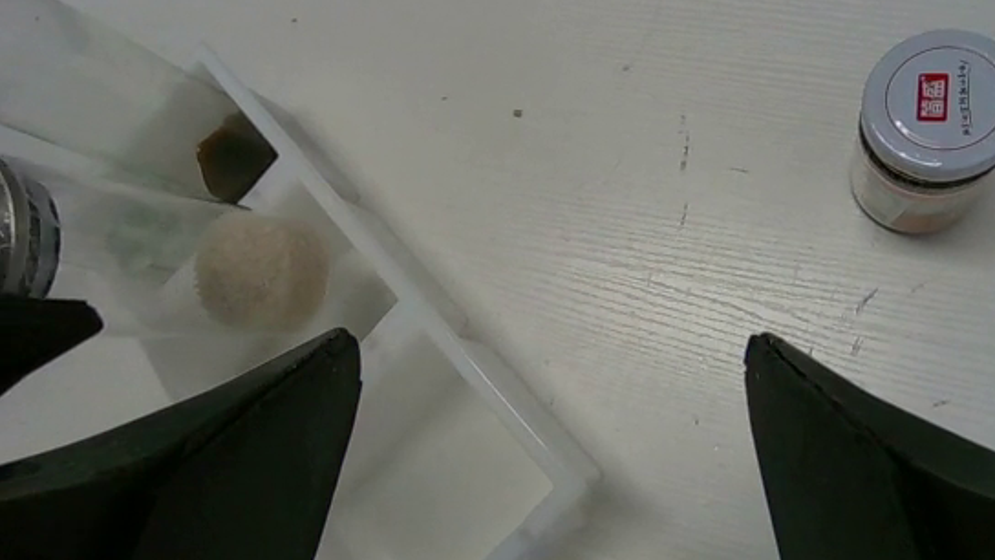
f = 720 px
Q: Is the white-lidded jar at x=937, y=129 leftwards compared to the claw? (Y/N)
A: N.
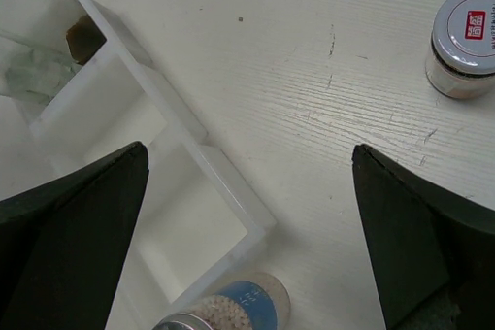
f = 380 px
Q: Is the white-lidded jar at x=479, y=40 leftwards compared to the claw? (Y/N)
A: N.
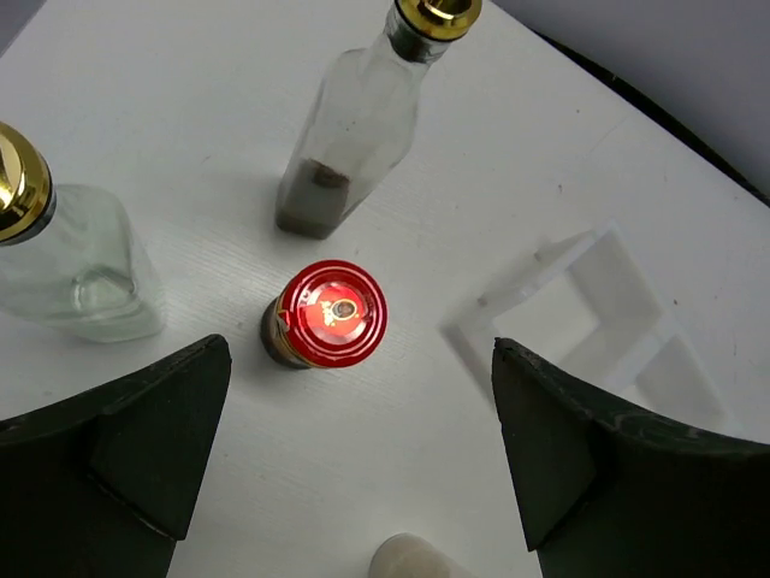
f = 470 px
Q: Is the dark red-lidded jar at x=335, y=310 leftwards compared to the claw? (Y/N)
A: Y.
